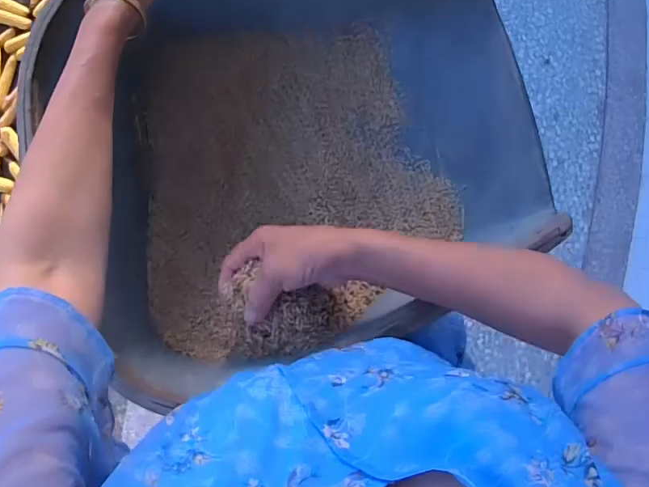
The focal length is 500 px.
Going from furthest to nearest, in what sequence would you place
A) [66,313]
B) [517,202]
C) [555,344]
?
1. [517,202]
2. [555,344]
3. [66,313]

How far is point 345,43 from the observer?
54.7cm

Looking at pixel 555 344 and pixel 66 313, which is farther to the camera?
pixel 555 344

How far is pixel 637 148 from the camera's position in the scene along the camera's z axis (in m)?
1.460

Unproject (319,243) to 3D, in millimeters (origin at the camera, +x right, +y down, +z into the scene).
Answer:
(-4, 0, 406)

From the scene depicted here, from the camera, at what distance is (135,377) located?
1.410 feet

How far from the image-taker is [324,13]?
54.4cm

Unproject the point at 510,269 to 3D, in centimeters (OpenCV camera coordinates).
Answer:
(15.0, 2.0, 38.1)

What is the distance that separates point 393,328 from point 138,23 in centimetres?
33.8

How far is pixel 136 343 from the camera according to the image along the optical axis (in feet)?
1.572

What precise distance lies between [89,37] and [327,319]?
12.49 inches

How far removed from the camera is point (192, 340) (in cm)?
51.7

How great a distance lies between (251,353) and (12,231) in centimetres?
28.2

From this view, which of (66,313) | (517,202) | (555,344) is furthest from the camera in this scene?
(517,202)

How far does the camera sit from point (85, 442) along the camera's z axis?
0.209 m

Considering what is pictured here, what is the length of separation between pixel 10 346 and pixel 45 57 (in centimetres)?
30.0

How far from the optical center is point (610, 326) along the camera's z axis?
28.0 centimetres

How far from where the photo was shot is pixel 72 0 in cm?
38.2

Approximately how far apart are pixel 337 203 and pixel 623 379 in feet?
1.187

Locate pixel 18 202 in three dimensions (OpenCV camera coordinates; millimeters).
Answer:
(-189, -26, 268)

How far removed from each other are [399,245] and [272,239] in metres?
0.109
